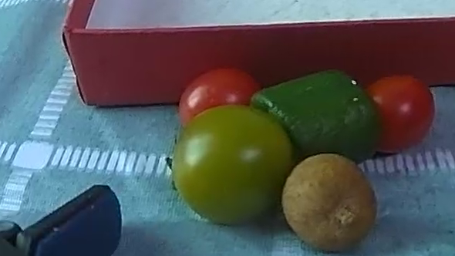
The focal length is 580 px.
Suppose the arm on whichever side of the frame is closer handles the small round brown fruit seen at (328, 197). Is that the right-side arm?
Yes.
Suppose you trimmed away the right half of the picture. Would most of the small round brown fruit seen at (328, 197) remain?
No.
